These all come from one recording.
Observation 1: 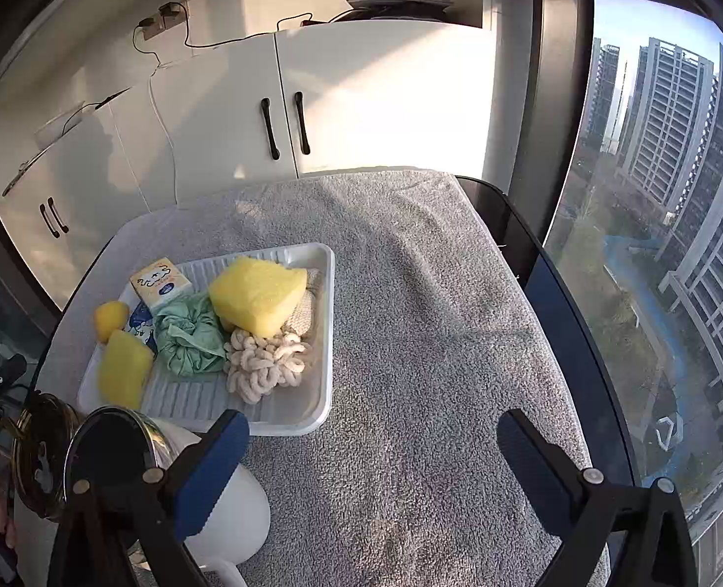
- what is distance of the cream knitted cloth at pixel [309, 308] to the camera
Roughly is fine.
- That's 10 in.
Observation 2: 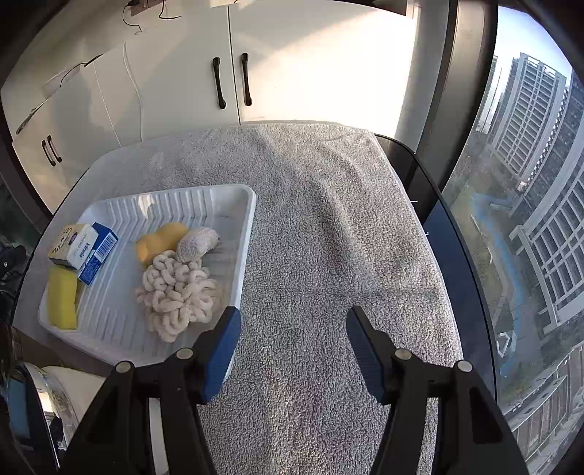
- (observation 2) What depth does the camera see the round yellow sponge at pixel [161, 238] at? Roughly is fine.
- Looks like 7 in.
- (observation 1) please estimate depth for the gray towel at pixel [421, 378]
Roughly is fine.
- I'd estimate 9 in.
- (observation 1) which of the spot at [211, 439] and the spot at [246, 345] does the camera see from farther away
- The spot at [246, 345], it's more distant.
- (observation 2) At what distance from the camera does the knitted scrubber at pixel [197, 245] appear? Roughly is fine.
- Maybe 7 in.
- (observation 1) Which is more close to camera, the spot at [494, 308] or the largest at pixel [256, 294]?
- The closer one is the largest at pixel [256, 294].
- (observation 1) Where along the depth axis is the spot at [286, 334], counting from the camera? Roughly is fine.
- Maybe 9 in.
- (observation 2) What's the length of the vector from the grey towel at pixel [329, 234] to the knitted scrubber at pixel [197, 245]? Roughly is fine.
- About 5 in apart.
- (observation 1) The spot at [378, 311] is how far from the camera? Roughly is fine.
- Roughly 11 in.
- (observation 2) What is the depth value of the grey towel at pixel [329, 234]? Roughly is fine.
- 9 in or so.
